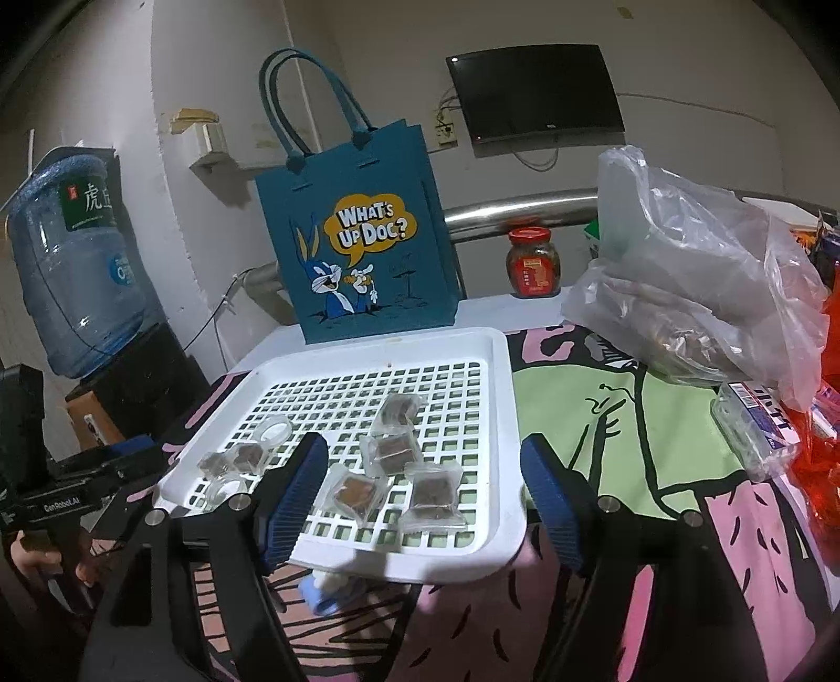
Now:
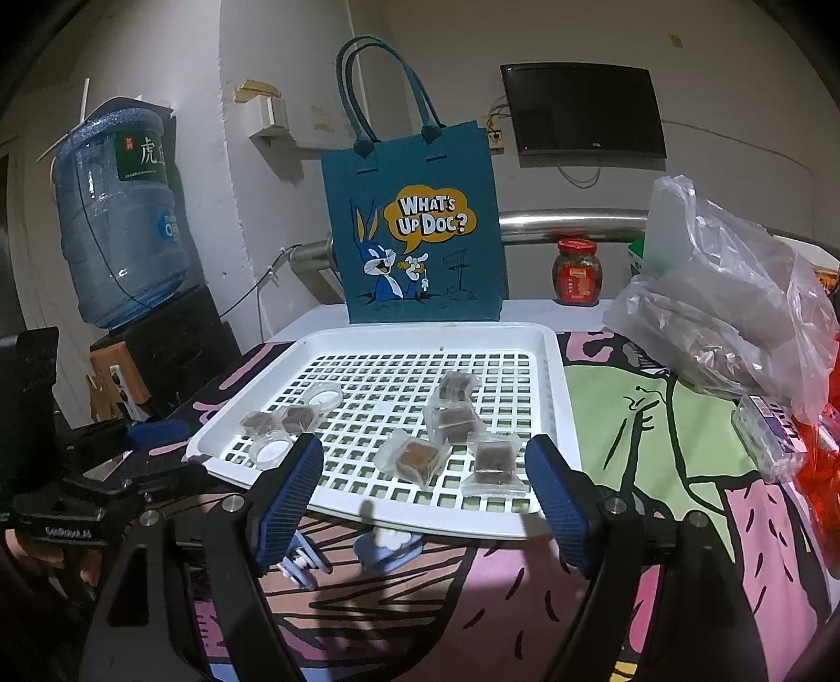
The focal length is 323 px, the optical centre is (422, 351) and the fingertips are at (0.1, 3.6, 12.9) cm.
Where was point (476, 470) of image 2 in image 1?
[413, 505]
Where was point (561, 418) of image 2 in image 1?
[504, 438]
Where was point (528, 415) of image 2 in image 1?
[476, 433]
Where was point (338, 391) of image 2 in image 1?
[288, 422]
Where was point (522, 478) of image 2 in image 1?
[466, 508]
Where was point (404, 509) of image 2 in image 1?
[346, 547]
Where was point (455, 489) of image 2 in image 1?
[395, 524]
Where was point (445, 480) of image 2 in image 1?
[386, 514]
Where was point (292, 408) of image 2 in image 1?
[243, 446]
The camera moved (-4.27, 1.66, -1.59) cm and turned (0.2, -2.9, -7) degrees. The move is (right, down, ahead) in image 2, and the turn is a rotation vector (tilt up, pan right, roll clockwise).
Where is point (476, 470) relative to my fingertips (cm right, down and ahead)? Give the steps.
In image 1: (413, 505)
Lens distortion: too large to triangulate
Depth ≈ 19.4 cm
Right of the camera ≈ 3.5 cm
Down from the camera ≈ 7.6 cm
From the fingertips = (right, down, depth) − fingertips = (3.5, 7.6, 19.4) − (0.1, 3.6, 12.9) = (3.4, 4.0, 6.5) cm
If I closed now, would that point be between the fingertips? no
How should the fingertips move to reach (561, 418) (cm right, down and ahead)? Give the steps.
In image 1: (504, 438)
Lens distortion: too large to triangulate
Depth ≈ 20.9 cm
Right of the camera ≈ 9.8 cm
Down from the camera ≈ 4.7 cm
From the fingertips = (right, down, depth) − fingertips = (9.8, 4.7, 20.9) − (0.1, 3.6, 12.9) = (9.7, 1.1, 8.0) cm
If I closed now, would that point be between the fingertips? no
